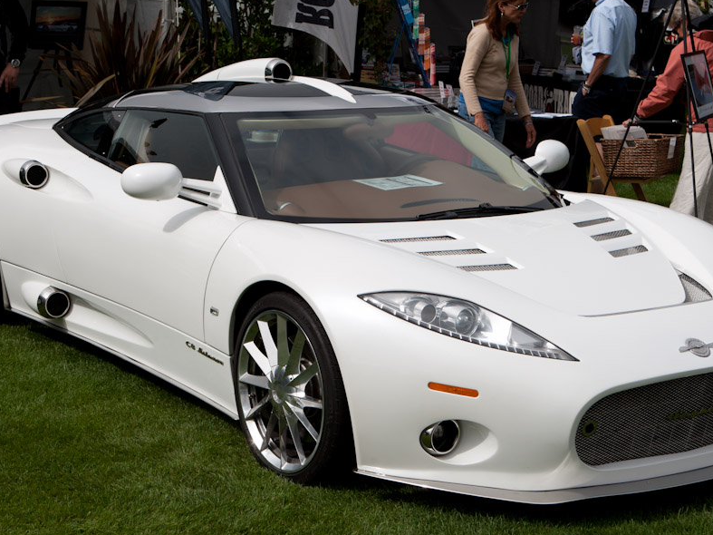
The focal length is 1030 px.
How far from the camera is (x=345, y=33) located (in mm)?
10326

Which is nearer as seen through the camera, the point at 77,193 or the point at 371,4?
the point at 77,193

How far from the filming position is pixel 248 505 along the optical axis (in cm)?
328

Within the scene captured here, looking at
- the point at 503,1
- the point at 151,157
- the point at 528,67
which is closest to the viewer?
the point at 151,157

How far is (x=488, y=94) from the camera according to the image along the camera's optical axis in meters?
7.18

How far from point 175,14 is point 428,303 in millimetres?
8850

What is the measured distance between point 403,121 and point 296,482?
1708mm

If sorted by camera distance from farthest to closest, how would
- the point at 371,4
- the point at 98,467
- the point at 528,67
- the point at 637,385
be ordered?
1. the point at 528,67
2. the point at 371,4
3. the point at 98,467
4. the point at 637,385

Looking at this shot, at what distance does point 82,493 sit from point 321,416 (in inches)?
32.2

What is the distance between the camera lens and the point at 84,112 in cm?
508

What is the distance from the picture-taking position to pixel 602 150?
292 inches

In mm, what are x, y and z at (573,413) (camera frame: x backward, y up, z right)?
(-2914, -416, 616)

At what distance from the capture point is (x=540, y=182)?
4379 millimetres

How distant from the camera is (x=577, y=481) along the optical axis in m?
3.03

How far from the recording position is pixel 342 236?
11.5 feet

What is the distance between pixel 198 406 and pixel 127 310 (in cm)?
49

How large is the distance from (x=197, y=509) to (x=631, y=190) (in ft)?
24.8

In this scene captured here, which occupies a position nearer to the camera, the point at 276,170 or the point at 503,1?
the point at 276,170

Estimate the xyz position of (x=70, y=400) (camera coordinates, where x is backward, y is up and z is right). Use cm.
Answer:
(-425, -54, -117)

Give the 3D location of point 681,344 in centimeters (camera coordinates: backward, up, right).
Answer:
(-309, -23, 98)

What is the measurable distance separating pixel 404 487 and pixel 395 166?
1.35 m

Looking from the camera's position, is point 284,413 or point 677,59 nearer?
point 284,413

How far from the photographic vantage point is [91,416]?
4076mm
